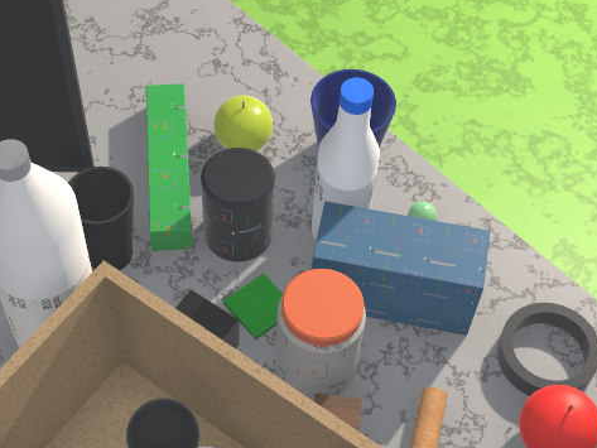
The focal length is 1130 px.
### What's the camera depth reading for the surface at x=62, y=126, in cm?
About 109.7 centimeters.

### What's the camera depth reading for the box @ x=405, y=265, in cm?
About 109.0 centimeters.

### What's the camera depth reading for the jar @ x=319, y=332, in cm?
About 101.0 centimeters.

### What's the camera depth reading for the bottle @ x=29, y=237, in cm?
About 91.5 centimeters.

